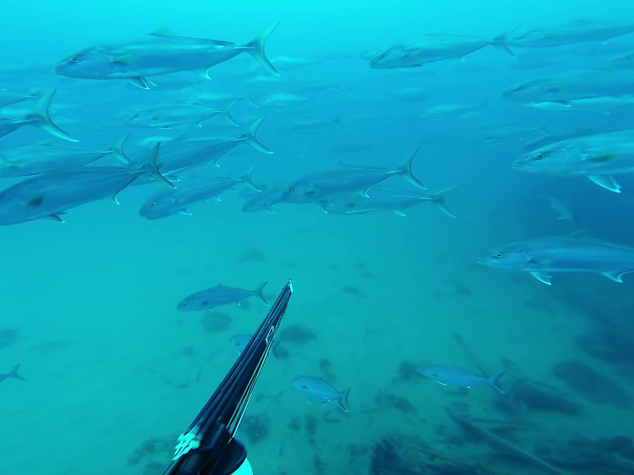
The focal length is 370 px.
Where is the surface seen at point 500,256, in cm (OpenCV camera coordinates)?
(196, 20, 417)

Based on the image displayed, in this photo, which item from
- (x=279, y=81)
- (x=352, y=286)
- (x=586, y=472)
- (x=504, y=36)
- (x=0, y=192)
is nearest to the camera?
(x=0, y=192)

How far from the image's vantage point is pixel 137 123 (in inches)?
314

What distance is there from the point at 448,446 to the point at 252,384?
4.00 metres

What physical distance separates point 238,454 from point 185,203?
4.32 metres

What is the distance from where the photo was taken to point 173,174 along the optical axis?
503cm

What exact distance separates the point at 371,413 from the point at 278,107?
10.6 metres

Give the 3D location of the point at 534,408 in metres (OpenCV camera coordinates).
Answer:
(2.95, 2.33, 5.31)

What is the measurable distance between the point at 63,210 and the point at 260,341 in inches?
102

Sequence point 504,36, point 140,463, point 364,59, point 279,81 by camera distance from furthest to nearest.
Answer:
point 279,81 → point 364,59 → point 504,36 → point 140,463

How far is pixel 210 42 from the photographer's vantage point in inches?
156

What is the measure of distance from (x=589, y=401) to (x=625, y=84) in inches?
180

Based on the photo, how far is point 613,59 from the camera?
7281 millimetres

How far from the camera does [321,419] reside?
5.27 meters

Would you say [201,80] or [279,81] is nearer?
[201,80]

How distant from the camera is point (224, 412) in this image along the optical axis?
47.7 inches

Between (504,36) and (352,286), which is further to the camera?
(352,286)

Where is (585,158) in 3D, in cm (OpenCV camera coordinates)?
(286, -85, 420)

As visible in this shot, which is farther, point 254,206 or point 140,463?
point 254,206

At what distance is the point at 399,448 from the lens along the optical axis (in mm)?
4380

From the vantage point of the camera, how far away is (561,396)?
18.2ft

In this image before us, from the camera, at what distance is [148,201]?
5121 millimetres

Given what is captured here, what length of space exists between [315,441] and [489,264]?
3146mm
